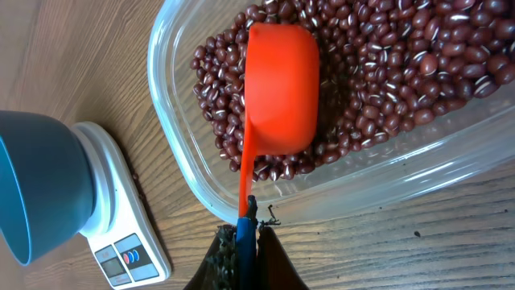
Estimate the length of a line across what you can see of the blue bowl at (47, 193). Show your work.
Real size ~ 13.7 cm
Opposite edges: (47, 117), (47, 252)
Size in pixels = 252 - 117 = 135 px
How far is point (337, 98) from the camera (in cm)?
13.5
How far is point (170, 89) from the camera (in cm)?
13.9
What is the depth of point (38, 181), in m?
0.23
